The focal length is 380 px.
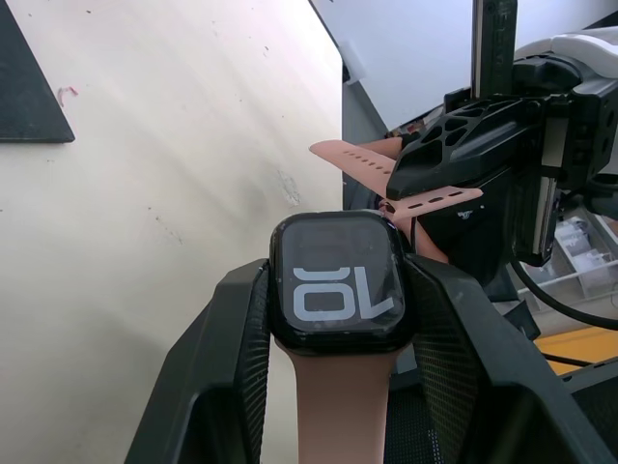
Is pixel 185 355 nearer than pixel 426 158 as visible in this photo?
Yes

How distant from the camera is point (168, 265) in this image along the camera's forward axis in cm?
13.4

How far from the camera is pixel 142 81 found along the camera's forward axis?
6.18 inches

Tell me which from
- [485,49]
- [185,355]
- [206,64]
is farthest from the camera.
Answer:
[206,64]

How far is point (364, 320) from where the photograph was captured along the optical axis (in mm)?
83

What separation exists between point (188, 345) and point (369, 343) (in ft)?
0.123

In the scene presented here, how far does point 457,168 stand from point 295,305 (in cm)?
6.4

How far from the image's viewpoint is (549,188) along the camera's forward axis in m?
0.141

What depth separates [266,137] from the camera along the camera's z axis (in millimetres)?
226

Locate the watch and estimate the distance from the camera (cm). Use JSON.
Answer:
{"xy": [341, 281], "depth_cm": 9.0}

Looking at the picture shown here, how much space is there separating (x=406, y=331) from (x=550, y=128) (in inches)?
3.81

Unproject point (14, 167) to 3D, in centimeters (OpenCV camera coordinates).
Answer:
(-8.2, -1.7, 10.5)

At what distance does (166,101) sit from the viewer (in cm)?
16.5

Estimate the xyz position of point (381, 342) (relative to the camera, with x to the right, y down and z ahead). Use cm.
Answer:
(1.5, 2.4, 8.1)

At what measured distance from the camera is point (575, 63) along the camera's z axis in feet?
0.464

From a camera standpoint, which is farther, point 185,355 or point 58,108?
point 58,108

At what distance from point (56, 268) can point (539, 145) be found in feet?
0.517

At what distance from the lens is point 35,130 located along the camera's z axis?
11.1 centimetres
